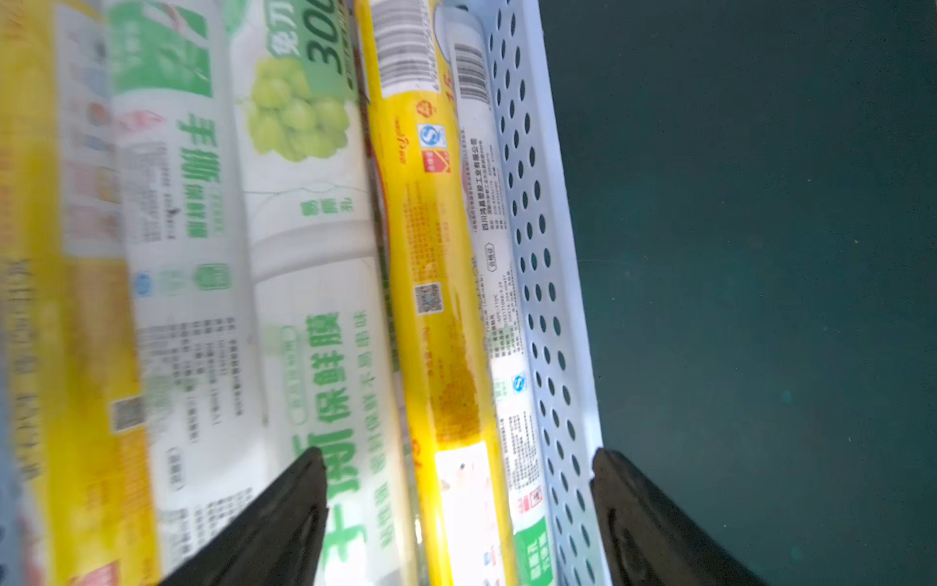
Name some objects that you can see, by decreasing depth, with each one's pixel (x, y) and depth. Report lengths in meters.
1. white green cling film roll: [486, 204], 0.165 m
2. white plastic basket: [554, 316], 0.145 m
3. white green cling film roll: [182, 206], 0.116 m
4. white green cling film roll: [326, 350], 0.112 m

